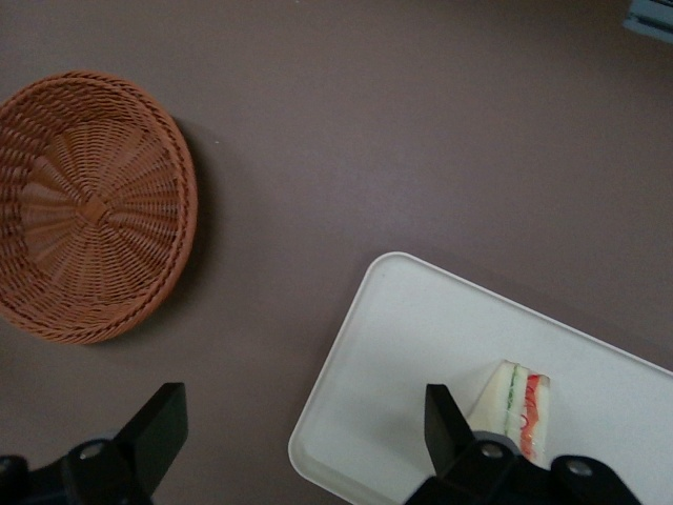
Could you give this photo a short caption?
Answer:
Robot gripper near sandwich and basket
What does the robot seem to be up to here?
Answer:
It seems to be getting ready to pick up the sandwich, perhaps to move it to the basket.
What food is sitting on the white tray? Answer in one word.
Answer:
Sandwich
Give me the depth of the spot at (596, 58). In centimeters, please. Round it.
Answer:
It's about 41 centimetres away.
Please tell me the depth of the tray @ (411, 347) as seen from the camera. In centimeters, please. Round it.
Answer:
Looks like 43 centimetres.
